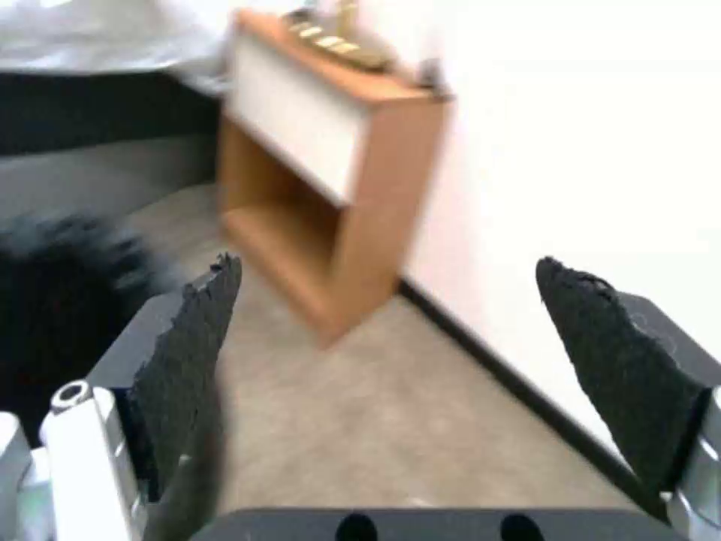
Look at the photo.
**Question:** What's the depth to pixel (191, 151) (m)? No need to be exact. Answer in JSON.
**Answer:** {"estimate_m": 1.07}

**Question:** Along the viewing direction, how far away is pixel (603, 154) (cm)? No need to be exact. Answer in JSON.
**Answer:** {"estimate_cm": 71}

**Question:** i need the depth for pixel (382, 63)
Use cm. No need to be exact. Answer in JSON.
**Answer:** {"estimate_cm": 76}

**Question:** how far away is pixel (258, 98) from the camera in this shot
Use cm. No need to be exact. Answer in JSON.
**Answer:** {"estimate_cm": 76}

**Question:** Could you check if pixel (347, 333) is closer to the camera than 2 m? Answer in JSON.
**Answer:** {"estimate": true}

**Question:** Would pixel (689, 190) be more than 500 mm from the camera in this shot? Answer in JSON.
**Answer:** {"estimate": true}

